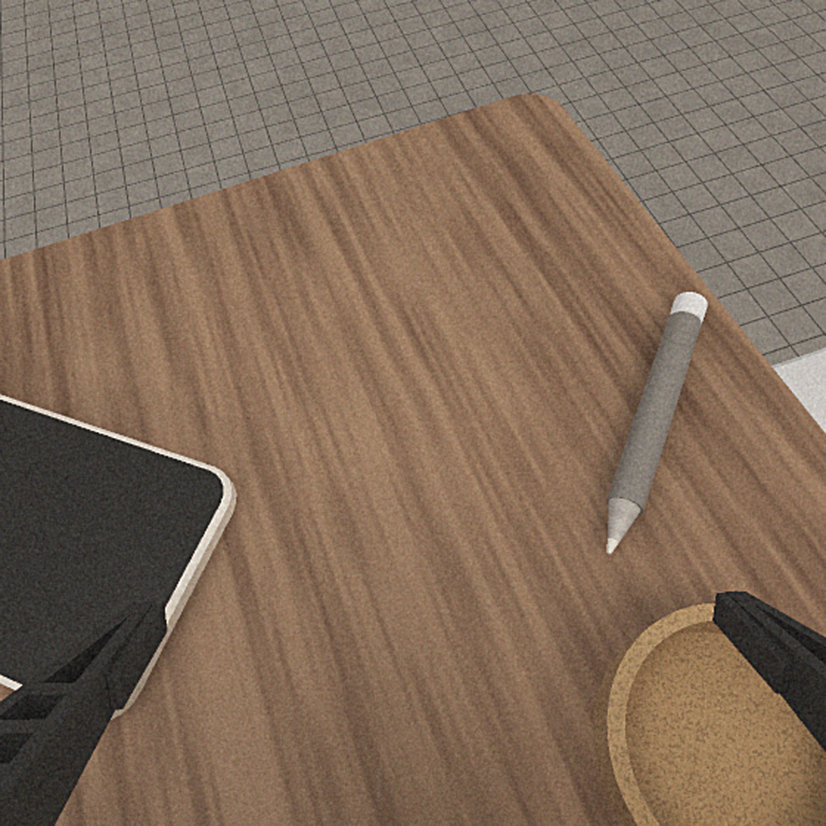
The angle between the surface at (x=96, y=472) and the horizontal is 0°.
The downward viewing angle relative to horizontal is 61°.
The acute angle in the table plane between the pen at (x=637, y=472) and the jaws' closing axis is 64°.
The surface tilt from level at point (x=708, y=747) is 0°.
